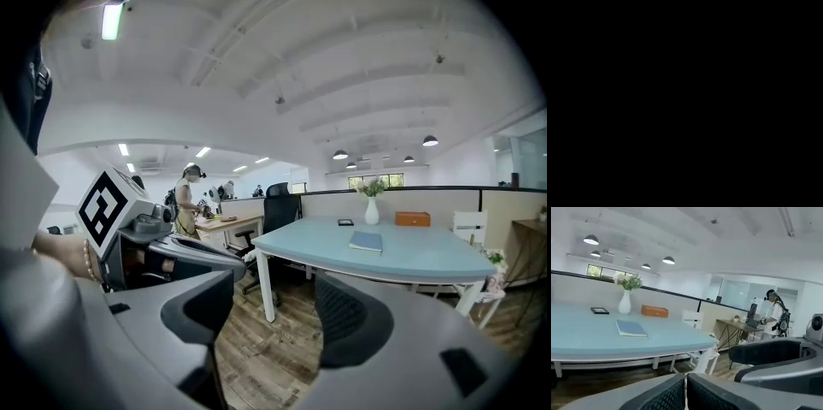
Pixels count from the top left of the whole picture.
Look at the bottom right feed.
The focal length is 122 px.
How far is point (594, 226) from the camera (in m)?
3.585
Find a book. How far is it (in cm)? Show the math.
Pixel: (631, 328)
Edges: (617, 327), (644, 330)
Size in pixels = √((644 − 617)² + (330 − 327)²) = 27 px
Actual size ≈ 15.0 cm
Distance = focal length × actual size / size in pixels = 122 × 15.0 / 27 = 67.8 cm
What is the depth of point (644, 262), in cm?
611.6
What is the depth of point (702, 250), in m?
4.844
